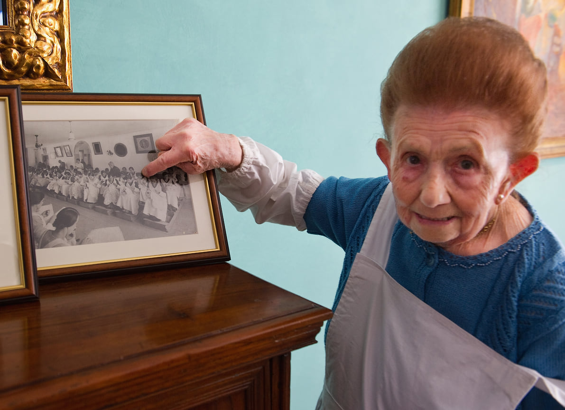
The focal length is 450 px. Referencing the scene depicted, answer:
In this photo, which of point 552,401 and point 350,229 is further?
point 350,229

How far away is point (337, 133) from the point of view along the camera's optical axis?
4.96 ft

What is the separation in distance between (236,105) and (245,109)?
0.11 ft

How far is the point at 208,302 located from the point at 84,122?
36 cm

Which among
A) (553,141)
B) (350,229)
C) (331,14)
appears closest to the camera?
(350,229)

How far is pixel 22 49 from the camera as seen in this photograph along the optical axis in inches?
32.0

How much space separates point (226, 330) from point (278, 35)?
1001mm

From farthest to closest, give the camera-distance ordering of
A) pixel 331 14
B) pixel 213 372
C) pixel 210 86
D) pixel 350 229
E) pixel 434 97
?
pixel 331 14 → pixel 210 86 → pixel 350 229 → pixel 434 97 → pixel 213 372

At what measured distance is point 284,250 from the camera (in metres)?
1.43

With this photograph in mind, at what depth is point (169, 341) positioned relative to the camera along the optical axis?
488 millimetres

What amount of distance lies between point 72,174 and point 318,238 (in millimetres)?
949

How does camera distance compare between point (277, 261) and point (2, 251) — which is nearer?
point (2, 251)

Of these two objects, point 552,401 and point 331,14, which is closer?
point 552,401

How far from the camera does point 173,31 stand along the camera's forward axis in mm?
1097

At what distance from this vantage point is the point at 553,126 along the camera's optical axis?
225 centimetres

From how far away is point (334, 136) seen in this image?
1505 mm

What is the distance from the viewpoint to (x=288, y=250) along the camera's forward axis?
144cm

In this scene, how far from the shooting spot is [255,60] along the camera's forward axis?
126 cm

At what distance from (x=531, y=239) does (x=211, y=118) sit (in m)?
0.82

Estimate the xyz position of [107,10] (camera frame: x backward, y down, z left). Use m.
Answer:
(-0.99, -0.43, 0.38)

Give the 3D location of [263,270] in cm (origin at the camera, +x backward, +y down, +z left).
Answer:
(-139, 20, 6)

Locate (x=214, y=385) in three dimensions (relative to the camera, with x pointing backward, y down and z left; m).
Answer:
(-0.53, 0.21, 0.08)

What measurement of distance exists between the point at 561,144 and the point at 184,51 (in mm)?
2064
